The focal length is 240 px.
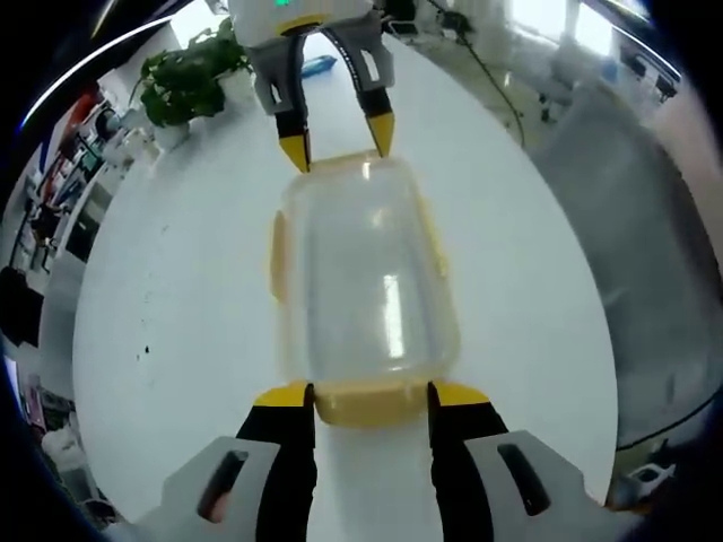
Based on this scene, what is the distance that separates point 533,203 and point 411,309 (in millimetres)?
207

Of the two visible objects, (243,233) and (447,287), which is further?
(243,233)

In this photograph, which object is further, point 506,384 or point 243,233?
point 243,233

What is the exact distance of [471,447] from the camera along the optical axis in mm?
51

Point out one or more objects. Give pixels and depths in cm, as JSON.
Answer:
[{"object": "white table", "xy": [170, 339], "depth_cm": 21.8}]

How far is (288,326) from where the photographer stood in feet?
0.693

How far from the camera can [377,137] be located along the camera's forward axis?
0.579 ft

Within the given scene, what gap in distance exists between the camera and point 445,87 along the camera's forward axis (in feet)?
1.220

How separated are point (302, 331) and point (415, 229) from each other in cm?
14.1

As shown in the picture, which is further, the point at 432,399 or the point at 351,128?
the point at 351,128

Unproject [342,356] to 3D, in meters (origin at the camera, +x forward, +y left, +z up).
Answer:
(0.195, 0.022, -0.071)

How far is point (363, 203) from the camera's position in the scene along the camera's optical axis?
9.28 inches

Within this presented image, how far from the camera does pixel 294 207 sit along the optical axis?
244mm

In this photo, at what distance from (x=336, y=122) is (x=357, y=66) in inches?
9.59

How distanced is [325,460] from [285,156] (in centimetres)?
38.2

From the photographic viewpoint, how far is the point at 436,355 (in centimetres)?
18.7

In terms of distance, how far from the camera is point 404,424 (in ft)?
0.544

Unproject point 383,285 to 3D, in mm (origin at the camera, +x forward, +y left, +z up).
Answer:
(205, -12, -11)
